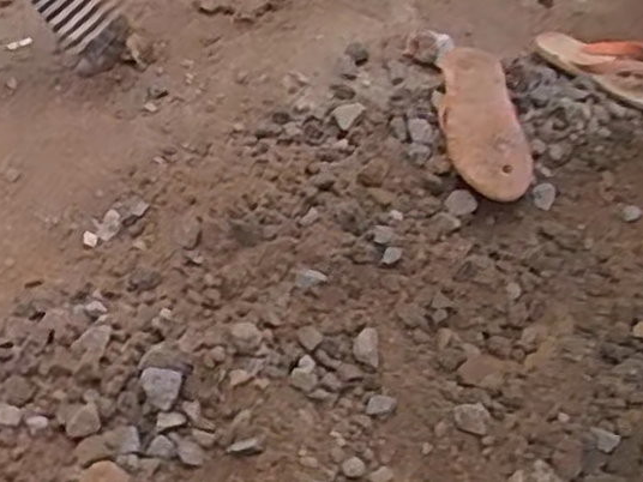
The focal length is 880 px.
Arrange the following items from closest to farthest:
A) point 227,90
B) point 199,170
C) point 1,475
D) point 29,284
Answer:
point 1,475, point 29,284, point 199,170, point 227,90

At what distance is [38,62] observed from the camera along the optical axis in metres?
1.22

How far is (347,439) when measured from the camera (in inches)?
33.40

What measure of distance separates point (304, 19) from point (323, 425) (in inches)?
25.71

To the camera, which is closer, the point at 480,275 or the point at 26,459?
the point at 26,459

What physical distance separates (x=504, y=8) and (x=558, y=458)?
76.1cm

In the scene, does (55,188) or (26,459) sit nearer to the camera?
(26,459)

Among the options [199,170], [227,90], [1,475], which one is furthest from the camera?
[227,90]

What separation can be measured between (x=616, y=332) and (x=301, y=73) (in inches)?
21.40

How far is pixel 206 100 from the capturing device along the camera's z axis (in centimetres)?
118.8

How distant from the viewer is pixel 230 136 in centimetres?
111.9

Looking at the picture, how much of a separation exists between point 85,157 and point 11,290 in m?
0.23

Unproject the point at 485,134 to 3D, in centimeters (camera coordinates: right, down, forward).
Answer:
(19.1, -12.4, 102.3)

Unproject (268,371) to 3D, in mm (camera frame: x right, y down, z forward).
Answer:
(-51, 125, 839)

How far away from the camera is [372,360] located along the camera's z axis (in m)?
0.89

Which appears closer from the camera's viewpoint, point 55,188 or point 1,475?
point 1,475

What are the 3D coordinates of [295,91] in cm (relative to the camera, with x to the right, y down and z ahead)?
(-3.5, -20.3, 118.9)

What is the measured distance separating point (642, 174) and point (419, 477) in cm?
49.9

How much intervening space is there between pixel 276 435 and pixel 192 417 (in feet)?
0.26

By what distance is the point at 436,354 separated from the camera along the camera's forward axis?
2.970 feet

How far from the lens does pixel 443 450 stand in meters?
0.84

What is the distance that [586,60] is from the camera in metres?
1.20

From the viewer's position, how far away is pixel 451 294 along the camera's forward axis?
952mm
